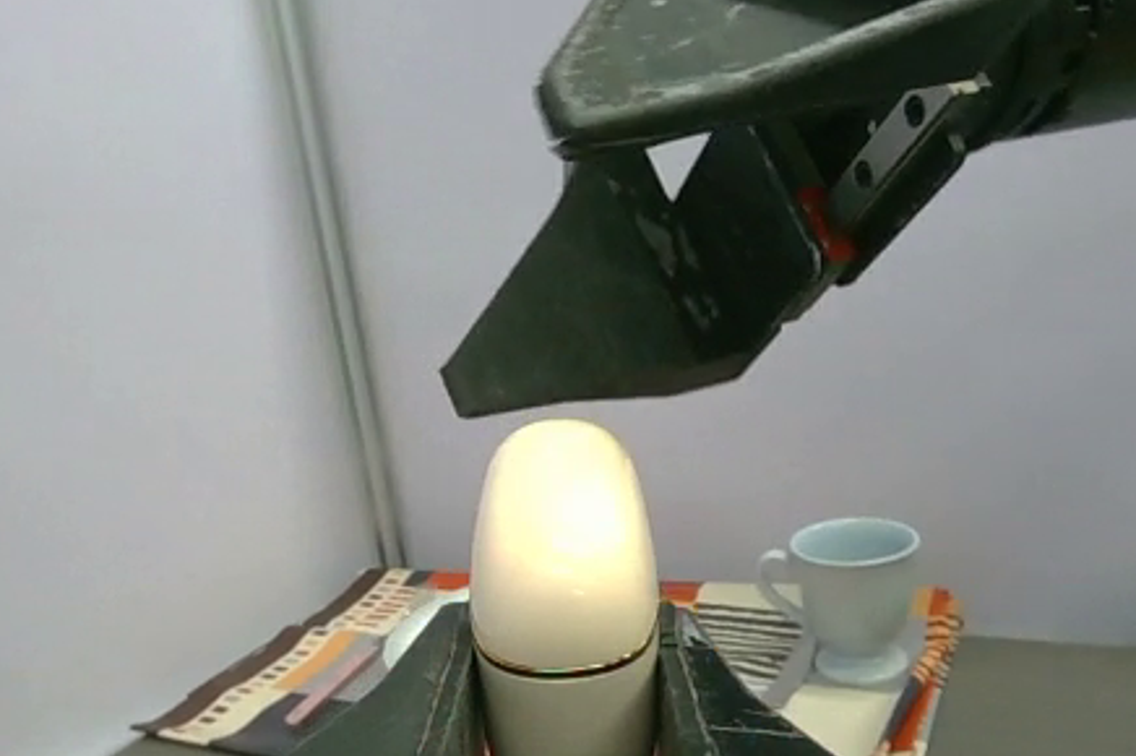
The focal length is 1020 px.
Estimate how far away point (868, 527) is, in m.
0.72
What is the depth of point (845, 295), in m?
0.78
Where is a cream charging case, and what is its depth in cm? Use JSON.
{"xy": [566, 606], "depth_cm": 11.7}
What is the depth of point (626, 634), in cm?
12.0
